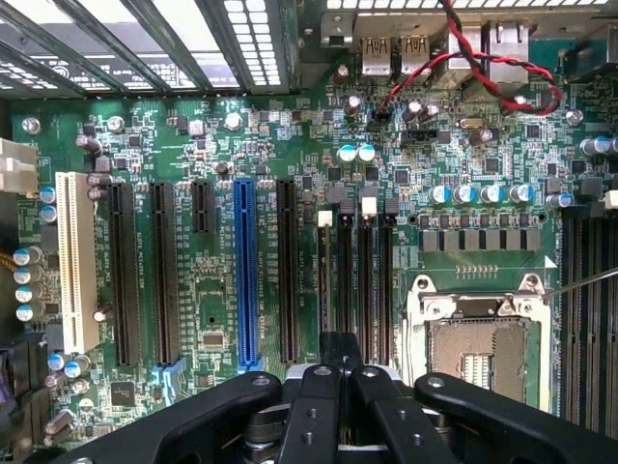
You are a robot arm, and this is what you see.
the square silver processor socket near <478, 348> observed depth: 7.6 inches.
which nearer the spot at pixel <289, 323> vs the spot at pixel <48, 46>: The spot at pixel <48, 46>.
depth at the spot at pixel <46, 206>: 7.2 inches.
